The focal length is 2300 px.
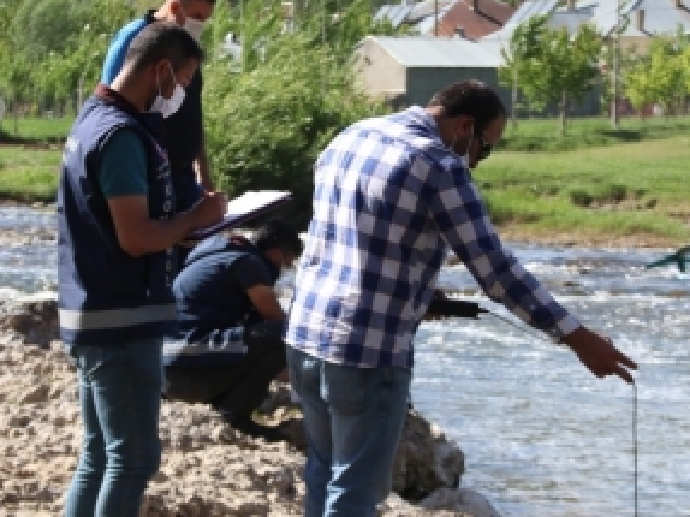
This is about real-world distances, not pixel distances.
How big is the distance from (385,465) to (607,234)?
118ft

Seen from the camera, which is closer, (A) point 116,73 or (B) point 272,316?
(A) point 116,73

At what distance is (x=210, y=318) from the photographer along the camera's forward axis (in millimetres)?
11836

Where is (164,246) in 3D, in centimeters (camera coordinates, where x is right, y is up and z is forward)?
(-63, 4, 795)

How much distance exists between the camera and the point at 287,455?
1155 centimetres

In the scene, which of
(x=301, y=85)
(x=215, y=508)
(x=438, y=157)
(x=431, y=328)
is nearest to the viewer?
(x=438, y=157)

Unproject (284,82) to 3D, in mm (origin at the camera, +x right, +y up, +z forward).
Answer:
(-1084, 3159, 41455)

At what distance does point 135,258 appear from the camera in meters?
8.08

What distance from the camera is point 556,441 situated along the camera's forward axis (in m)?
16.3

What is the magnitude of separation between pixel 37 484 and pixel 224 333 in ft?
5.97

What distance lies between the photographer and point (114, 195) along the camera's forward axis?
7912 mm

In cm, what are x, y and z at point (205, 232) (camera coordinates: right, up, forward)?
(-49, 9, 815)

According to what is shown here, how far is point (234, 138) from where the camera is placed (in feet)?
133

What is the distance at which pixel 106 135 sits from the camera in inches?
312

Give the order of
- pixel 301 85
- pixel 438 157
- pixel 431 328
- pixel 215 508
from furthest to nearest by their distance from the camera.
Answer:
pixel 301 85
pixel 431 328
pixel 215 508
pixel 438 157

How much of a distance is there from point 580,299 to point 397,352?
2421cm

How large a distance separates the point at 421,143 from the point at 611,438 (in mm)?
8926

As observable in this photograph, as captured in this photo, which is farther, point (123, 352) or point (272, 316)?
point (272, 316)

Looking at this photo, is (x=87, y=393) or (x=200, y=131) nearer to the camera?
(x=87, y=393)

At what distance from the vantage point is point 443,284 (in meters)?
33.4

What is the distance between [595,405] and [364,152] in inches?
430

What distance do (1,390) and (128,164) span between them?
471 centimetres

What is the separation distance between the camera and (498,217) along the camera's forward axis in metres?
45.9
